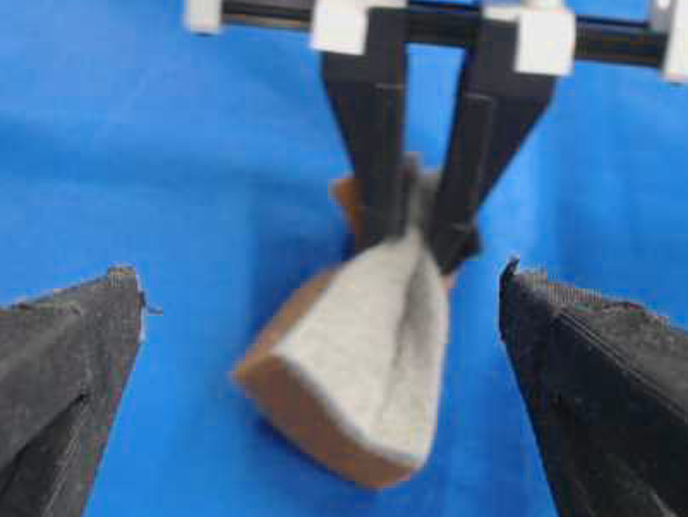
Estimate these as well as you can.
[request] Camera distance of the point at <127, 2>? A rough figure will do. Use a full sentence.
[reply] By my estimate, the point at <127, 2> is 16 inches from the camera.
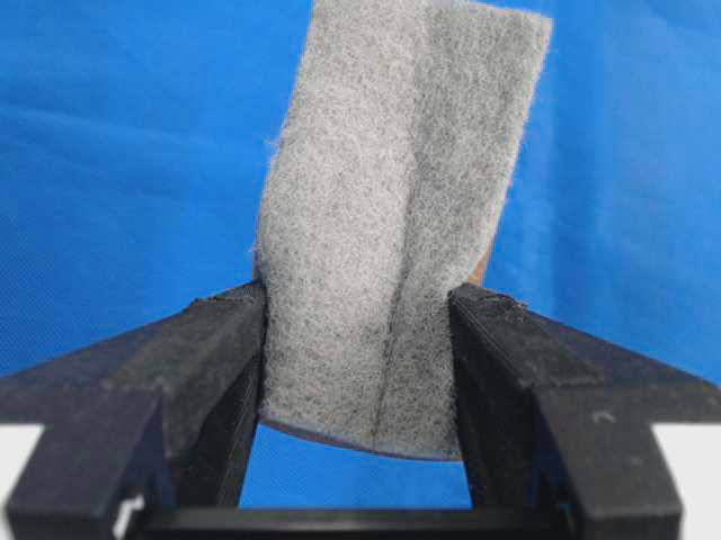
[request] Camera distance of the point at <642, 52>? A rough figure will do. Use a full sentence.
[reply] By my estimate, the point at <642, 52> is 13 inches from the camera.
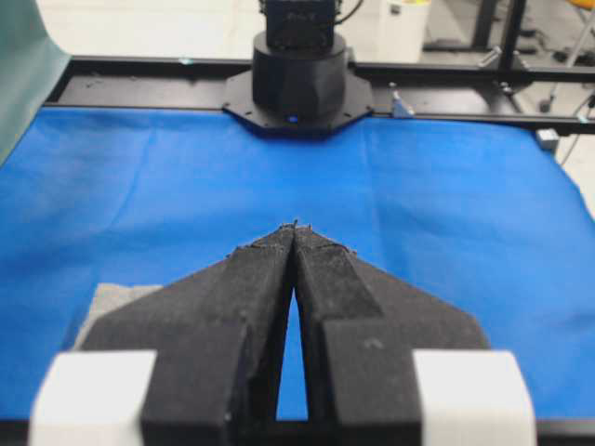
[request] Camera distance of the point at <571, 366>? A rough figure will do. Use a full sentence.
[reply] By my estimate, the point at <571, 366> is 3 inches from the camera.
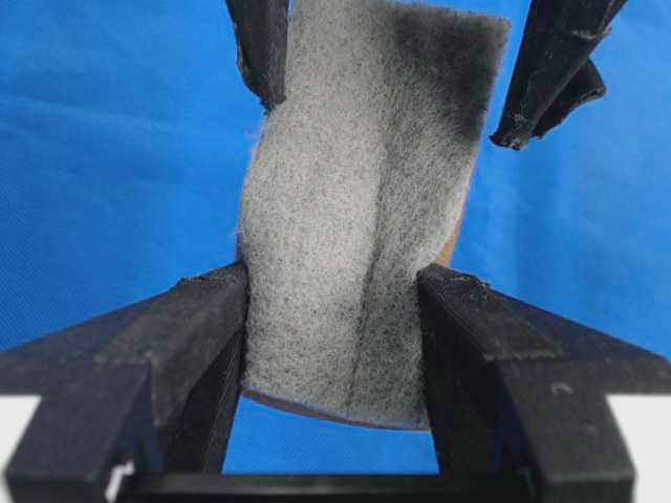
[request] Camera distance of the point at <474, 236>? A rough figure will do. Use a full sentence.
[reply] By my estimate, the point at <474, 236> is 12 inches from the camera.
